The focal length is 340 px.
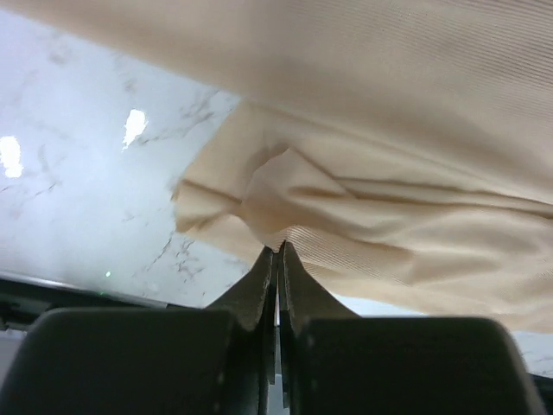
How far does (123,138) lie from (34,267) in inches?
5.51

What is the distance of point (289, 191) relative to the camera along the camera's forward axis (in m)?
0.16

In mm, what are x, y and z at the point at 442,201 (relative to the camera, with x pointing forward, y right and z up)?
(160, 77, 4)

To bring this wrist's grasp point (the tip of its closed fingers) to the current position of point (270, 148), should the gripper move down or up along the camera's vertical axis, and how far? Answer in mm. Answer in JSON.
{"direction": "up", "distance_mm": 44}

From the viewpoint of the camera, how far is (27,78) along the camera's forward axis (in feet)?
0.39

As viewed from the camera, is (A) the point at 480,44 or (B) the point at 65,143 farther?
(B) the point at 65,143

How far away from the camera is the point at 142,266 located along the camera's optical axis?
0.22 m

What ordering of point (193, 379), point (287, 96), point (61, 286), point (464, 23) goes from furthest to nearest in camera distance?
point (61, 286)
point (287, 96)
point (464, 23)
point (193, 379)

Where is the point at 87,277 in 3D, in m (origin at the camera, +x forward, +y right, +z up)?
(0.227, -0.131, -0.047)

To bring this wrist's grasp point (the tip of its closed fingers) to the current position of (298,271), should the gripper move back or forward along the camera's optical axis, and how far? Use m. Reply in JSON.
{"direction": "back", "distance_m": 0.042}

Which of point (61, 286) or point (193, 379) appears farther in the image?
point (61, 286)

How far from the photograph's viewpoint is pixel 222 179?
15.6cm

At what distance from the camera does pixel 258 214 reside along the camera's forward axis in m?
0.17

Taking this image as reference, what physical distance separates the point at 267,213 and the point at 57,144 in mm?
95

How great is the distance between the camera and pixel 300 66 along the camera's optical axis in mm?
112

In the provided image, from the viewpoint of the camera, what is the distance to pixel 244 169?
15.1 cm

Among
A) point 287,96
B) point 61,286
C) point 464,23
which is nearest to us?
point 464,23

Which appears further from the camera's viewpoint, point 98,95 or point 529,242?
point 529,242

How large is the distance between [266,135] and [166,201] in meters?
0.07

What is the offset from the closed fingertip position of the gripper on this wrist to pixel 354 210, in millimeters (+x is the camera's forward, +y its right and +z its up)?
(13, 37, 18)

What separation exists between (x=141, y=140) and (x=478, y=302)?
0.762ft

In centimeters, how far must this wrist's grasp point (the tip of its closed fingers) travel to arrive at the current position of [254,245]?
4.2

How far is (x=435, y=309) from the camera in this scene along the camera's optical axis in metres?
0.25

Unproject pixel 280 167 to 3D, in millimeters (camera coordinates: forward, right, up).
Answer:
(148, 0, 18)

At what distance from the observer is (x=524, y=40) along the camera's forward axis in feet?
0.34

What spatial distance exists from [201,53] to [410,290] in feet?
0.64

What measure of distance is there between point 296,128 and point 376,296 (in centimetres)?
15.3
